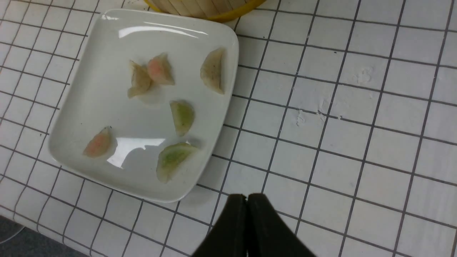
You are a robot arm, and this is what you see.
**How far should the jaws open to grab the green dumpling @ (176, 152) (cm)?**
2.7

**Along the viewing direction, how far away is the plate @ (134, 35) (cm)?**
46.8

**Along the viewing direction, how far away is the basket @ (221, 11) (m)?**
0.412

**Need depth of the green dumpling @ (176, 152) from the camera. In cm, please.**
38.9

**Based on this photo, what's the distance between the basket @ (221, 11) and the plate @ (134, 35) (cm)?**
14.1

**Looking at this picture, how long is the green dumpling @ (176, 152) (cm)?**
5.2

